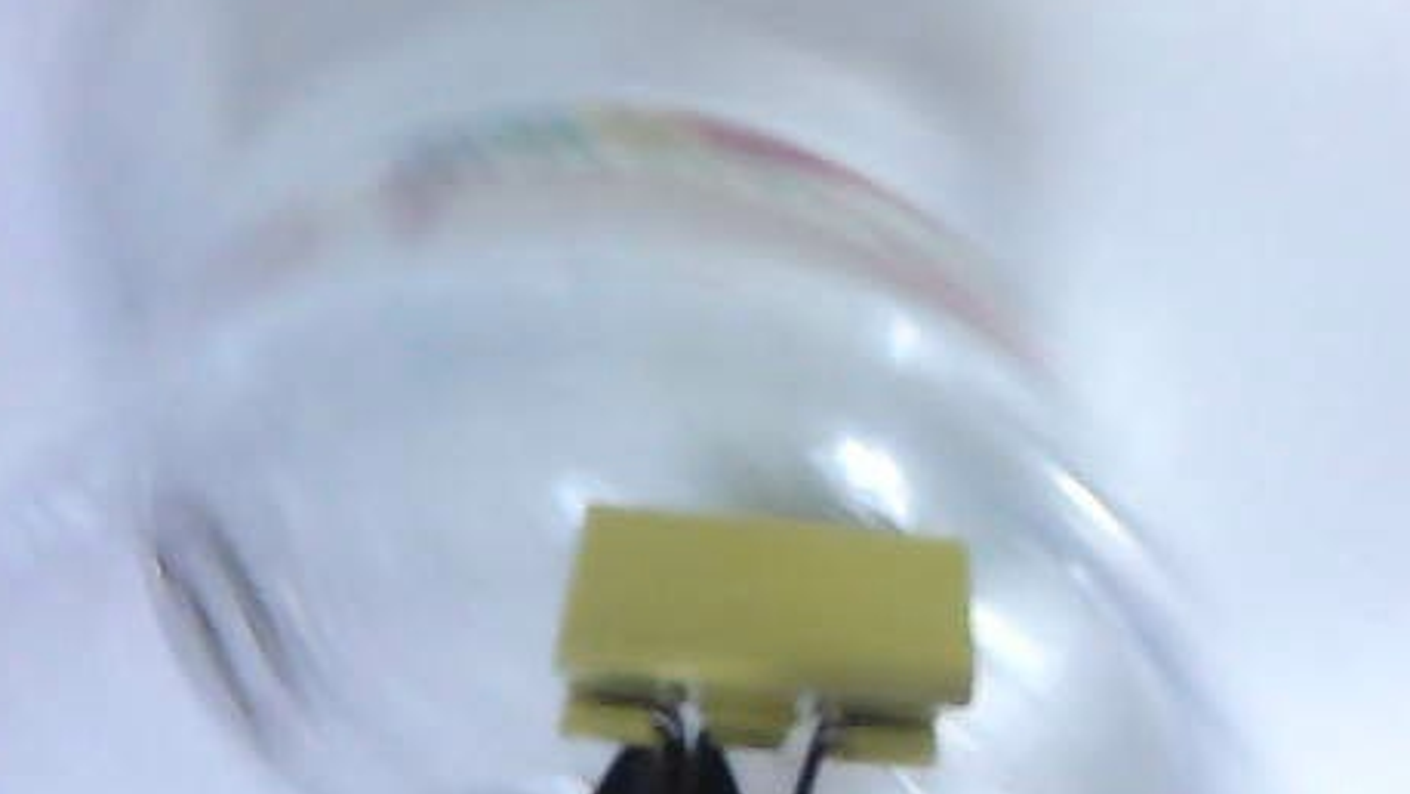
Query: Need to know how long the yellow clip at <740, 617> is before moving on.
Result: About 1 inch.
